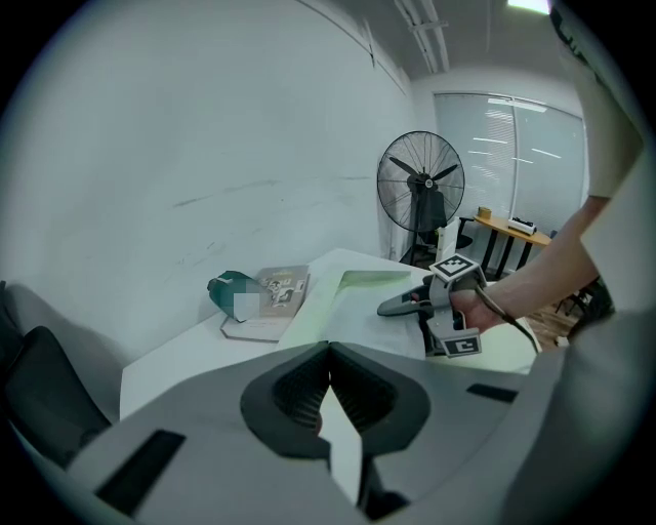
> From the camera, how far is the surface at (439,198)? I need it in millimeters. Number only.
1114
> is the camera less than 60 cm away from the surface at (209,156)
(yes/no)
yes
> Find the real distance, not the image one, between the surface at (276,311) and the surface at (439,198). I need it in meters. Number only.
1.511
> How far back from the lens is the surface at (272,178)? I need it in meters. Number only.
0.470
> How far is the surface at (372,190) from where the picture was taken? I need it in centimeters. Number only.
100.6
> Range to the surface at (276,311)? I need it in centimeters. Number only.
33.0
